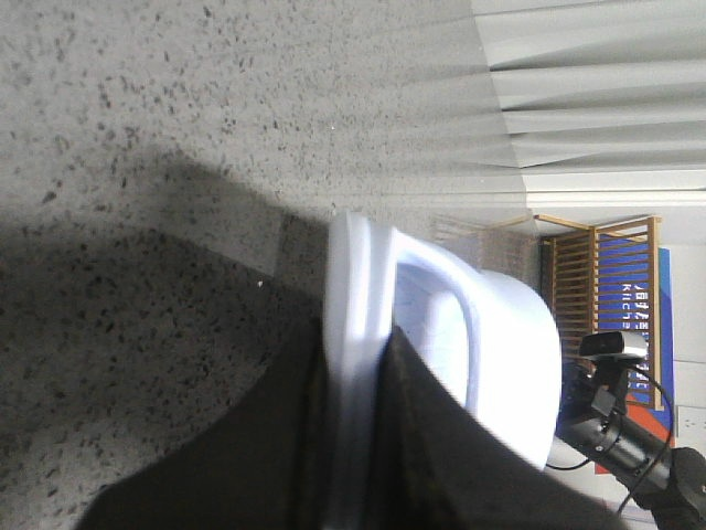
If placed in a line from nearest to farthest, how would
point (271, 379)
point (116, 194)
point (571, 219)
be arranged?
point (271, 379) < point (116, 194) < point (571, 219)

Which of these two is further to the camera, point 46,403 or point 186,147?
point 186,147

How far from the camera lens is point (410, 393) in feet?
0.291

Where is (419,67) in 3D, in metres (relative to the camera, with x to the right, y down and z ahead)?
(0.048, -0.125, 0.393)

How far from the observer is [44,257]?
118 mm

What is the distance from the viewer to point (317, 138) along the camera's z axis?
0.788 ft

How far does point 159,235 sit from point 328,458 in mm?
80

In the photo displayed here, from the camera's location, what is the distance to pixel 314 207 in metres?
0.239

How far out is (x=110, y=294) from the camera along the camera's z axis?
135 mm

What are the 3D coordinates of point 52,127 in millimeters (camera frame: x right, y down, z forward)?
(-66, -25, 120)

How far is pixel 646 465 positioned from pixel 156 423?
0.529 m

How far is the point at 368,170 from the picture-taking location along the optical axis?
301 mm

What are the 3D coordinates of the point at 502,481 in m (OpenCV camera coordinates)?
(0.018, 0.029, 0.065)

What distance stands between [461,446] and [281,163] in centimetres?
15.6

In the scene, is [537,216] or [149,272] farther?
[537,216]

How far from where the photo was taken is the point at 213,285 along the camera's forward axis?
17.3 centimetres

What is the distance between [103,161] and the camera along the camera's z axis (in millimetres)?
133

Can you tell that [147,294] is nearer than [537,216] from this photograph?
Yes

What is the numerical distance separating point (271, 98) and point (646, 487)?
0.546 m

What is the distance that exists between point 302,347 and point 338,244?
2.6cm

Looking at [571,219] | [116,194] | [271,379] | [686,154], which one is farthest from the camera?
[571,219]

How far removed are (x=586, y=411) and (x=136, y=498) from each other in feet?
1.701

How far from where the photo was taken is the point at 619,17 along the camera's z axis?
0.556m
